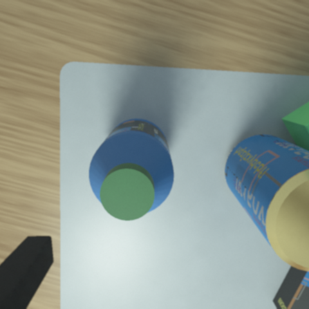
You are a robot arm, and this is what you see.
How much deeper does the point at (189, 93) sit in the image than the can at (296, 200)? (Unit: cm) 10.7 cm.
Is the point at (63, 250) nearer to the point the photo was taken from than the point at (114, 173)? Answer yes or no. No.
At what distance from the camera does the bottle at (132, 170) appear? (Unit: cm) 17.9 cm.
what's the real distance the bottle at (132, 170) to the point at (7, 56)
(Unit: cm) 18.2 cm.
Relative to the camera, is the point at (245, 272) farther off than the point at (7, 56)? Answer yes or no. Yes.
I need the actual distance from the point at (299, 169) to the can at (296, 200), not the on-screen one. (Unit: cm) 1.8 cm.
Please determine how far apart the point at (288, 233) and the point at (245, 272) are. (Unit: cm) 15.9 cm.
